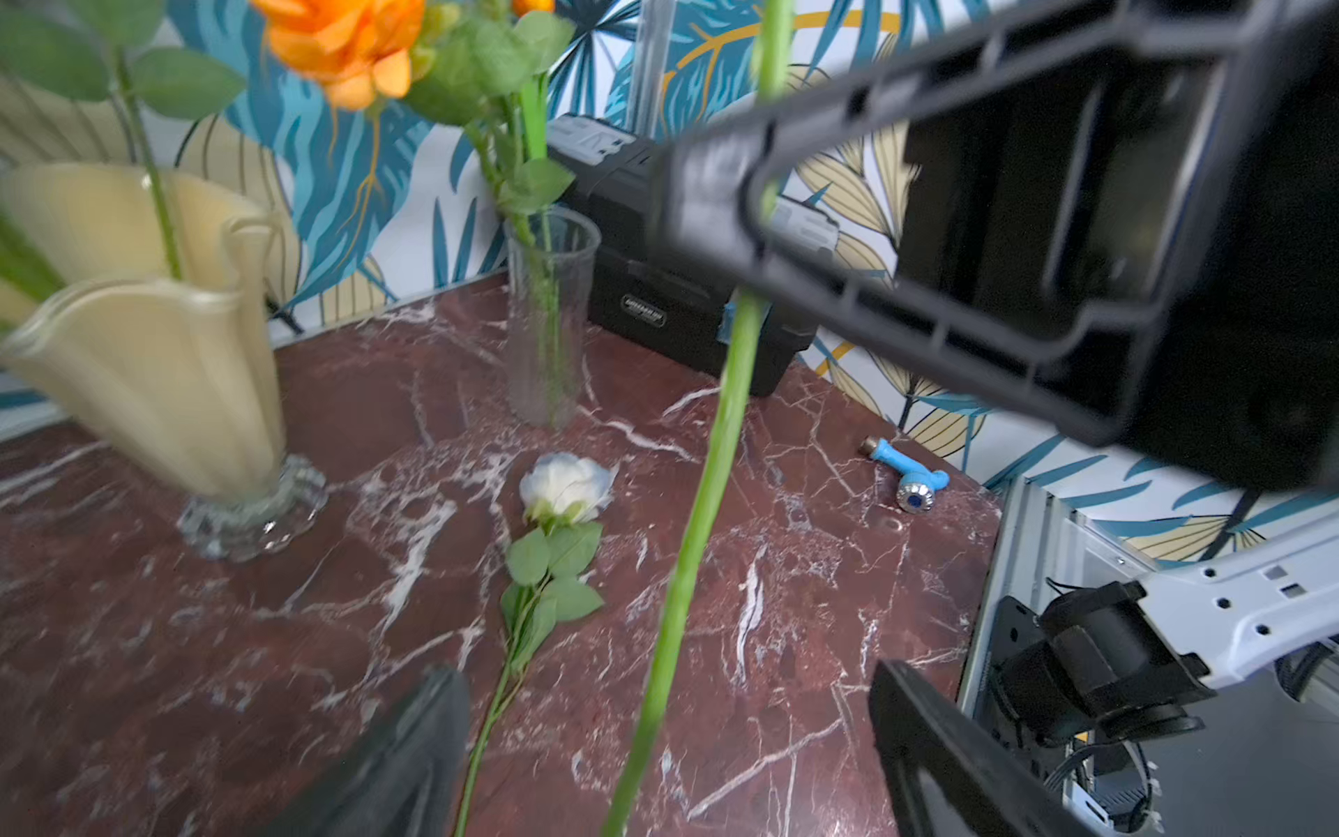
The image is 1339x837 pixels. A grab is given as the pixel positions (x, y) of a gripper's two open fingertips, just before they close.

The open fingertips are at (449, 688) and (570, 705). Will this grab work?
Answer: No

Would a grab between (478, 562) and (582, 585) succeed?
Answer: Yes

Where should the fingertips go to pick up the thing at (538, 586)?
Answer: [[515, 503], [614, 498]]

